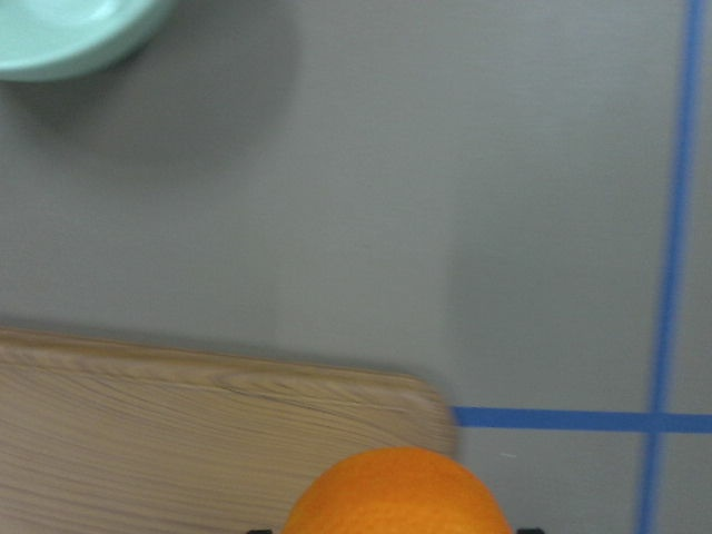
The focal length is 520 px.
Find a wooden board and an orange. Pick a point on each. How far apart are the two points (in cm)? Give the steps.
Wooden board: pixel (127, 438), depth: about 22.9 cm
Orange: pixel (396, 490), depth: about 13.6 cm
Difference across the image: about 11.3 cm
Depth difference = 22.9 - 13.6 = 9.3 cm
Total distance = sqrt(difference across the image^2 + depth difference^2) = sqrt(11.3^2 + 9.3^2) = 14.6 cm
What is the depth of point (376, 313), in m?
0.252
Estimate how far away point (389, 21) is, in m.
0.256
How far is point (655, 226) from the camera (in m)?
0.268
